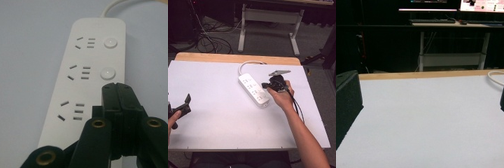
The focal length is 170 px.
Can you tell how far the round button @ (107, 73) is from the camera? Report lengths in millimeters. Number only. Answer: 161
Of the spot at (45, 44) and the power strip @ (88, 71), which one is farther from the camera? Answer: spot at (45, 44)
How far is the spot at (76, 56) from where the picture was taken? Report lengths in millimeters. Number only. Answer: 182
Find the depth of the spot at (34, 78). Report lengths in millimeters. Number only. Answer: 211
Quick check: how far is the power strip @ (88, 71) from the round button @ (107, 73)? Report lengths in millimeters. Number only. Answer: 20
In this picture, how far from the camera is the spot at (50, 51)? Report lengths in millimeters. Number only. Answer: 234
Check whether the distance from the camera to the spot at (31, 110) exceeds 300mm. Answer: no
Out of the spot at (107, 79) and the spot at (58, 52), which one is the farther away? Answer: spot at (58, 52)
